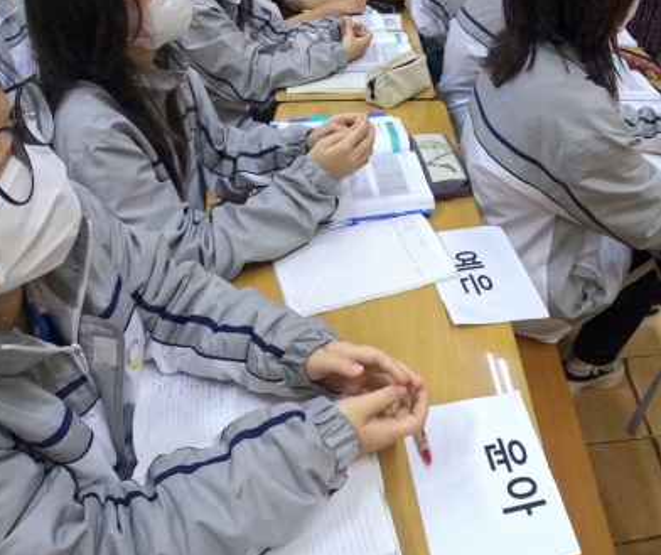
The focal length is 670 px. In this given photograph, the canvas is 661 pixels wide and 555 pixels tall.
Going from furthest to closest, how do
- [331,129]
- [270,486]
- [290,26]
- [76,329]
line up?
[290,26]
[331,129]
[76,329]
[270,486]

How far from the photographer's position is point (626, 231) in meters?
1.39

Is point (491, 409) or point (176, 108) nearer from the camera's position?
point (491, 409)

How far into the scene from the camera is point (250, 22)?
254cm

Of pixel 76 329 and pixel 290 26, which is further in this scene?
pixel 290 26

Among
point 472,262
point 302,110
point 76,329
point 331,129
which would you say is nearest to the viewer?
point 76,329

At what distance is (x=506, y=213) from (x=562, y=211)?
129 millimetres

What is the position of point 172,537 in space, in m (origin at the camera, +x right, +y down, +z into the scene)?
(-0.17, 0.28, 0.73)

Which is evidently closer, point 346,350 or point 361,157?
point 346,350

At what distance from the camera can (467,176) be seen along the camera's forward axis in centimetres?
154

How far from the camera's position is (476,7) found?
2007mm

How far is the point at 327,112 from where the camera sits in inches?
76.0

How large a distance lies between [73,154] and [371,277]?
584 mm

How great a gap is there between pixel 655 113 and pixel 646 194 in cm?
54

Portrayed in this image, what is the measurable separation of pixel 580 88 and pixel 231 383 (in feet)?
2.91

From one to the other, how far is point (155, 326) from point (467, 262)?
0.57 meters

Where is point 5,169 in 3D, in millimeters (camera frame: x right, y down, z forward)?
(-356, -118, 743)

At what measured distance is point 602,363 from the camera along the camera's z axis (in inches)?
80.5

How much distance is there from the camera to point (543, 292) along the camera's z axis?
1534 mm

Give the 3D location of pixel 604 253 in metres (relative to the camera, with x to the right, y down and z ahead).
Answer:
(0.67, -0.06, 1.64)

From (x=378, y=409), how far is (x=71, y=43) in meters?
0.93

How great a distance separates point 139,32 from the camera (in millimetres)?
1404

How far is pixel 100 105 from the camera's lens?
50.0 inches
